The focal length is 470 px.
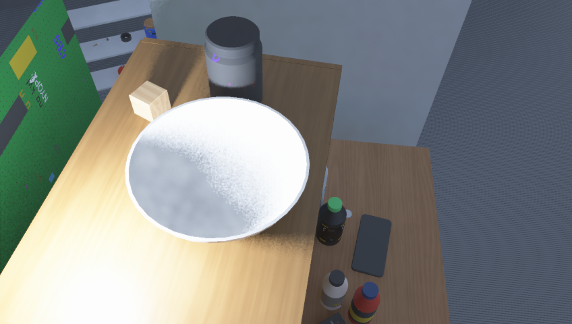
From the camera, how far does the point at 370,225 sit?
3.612 ft

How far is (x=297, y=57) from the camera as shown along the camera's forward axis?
123.6cm

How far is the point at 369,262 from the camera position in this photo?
1.042 m

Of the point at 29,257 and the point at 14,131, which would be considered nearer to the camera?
the point at 29,257

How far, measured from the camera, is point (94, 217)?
47.4 centimetres

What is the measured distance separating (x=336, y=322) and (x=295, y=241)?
537 mm

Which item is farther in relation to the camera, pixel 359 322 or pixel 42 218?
pixel 359 322

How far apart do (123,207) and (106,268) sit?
6.8 cm

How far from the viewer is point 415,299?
1.002 meters

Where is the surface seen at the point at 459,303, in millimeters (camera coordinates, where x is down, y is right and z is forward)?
(579, 712, 1936)

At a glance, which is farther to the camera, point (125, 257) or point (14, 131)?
point (14, 131)

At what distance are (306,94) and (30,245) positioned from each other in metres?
0.347

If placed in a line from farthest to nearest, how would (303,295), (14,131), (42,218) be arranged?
(14,131) > (42,218) > (303,295)

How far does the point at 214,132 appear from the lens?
1.714 feet

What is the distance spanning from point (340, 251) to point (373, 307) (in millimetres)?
194

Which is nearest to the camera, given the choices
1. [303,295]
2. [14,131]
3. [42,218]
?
[303,295]

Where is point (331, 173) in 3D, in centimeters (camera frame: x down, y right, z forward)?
(2.8, 11.6, 120.3)

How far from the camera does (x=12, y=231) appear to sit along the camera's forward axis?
36.28 inches

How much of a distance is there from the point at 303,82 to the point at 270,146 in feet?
0.440

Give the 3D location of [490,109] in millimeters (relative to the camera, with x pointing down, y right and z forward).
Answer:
(-292, 1143, 2639)

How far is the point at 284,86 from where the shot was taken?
60.2 cm

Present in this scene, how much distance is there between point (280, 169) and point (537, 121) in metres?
2.525

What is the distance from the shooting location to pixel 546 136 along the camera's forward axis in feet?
8.286
